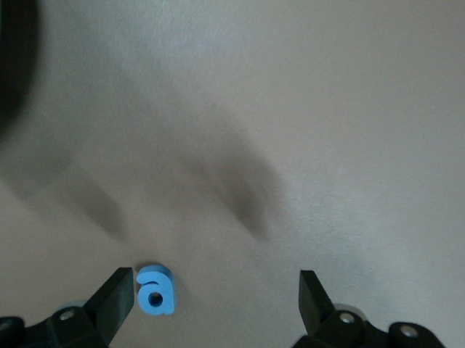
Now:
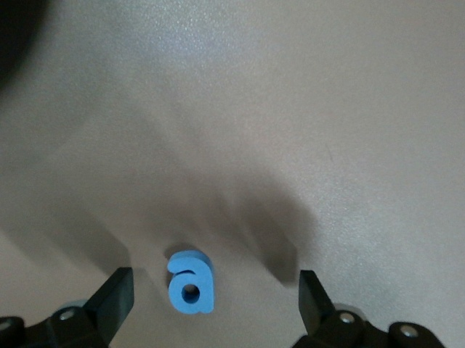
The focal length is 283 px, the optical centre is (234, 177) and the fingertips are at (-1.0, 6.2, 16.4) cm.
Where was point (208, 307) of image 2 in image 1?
[169, 309]
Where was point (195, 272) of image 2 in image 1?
[158, 282]
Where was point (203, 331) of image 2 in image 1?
[166, 328]
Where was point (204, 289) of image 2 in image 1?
[166, 296]
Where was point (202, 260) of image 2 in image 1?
[164, 273]
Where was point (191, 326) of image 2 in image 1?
[157, 324]
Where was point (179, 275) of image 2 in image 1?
[145, 285]
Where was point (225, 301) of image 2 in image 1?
[184, 304]
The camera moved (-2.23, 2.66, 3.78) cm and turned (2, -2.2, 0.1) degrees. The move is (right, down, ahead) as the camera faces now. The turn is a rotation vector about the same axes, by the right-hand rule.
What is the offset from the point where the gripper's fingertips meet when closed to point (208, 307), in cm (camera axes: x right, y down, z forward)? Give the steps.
Match in image 1: (169, 309)
Lens distortion: small
With the camera's turn undone = (169, 309) rotated by (-2, 2.2, -0.1) degrees = (180, 320)
Disparity in x = 180 − 208 = -28 px
Pixels from centre = 180 − 234 = -54 px
Depth = (focal length × move right − pixels from centre × move ahead) / disparity = (283 × (-2.23) − (-54) × 3.78) / (-28) = (-631.09 − (-204.12)) / (-28) = -426.97 / (-28) = 15.2 cm
Right of the camera = (x − centre x) × depth / focal length = (208 − 234) × 15.2 / 283 = -1.4 cm
Down from the camera = (y − centre y) × depth / focal length = (307 − 177) × 15.2 / 283 = 7.0 cm
Offset = (right, down, depth) − fingertips = (-1.4, 7.0, 15.2) − (-1.0, 6.2, 16.4) = (-0.4, 0.8, -1.2) cm
Is that point where the fingertips would close? yes
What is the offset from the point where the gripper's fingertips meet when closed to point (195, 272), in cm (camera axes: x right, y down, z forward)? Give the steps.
Match in image 1: (158, 282)
Lens distortion: small
With the camera's turn undone = (158, 282) rotated by (-2, 2.2, -0.1) degrees = (169, 292)
Disparity in x = 169 − 195 = -26 px
Pixels from centre = 169 − 234 = -65 px
Depth = (focal length × move right − pixels from centre × move ahead) / disparity = (283 × (-2.23) − (-65) × 3.78) / (-26) = (-631.09 − (-245.7)) / (-26) = -385.39 / (-26) = 14.8 cm
Right of the camera = (x − centre x) × depth / focal length = (195 − 234) × 14.8 / 283 = -2.0 cm
Down from the camera = (y − centre y) × depth / focal length = (272 − 177) × 14.8 / 283 = 5.0 cm
Offset = (right, down, depth) − fingertips = (-2.0, 5.0, 14.8) − (-1.0, 6.2, 16.4) = (-1.0, -1.2, -1.6) cm
Is that point where the fingertips would close? maybe
